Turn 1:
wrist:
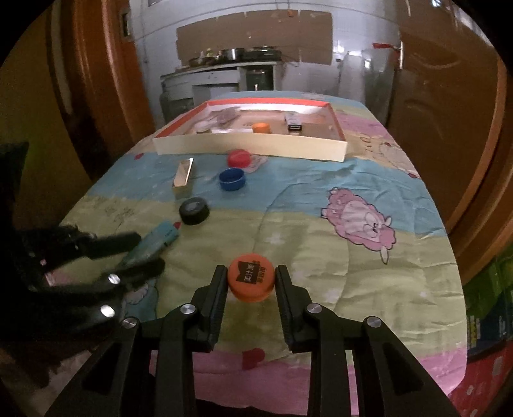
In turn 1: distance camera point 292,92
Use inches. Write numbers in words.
twenty-four inches
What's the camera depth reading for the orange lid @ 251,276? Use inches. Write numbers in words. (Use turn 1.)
five inches
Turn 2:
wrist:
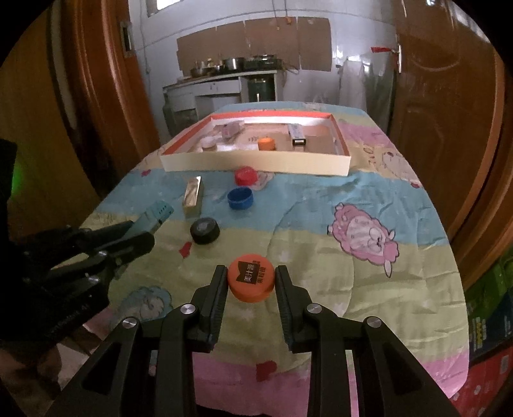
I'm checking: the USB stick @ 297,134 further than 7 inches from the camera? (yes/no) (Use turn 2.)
yes
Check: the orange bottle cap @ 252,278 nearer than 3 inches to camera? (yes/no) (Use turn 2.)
no
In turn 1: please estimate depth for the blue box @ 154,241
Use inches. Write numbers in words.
seven inches
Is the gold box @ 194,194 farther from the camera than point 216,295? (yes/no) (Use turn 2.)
yes
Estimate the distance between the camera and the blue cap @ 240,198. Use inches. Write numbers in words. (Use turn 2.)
nine inches
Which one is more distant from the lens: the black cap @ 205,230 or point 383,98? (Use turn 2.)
point 383,98
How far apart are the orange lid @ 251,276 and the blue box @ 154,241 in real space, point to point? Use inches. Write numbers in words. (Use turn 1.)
four inches
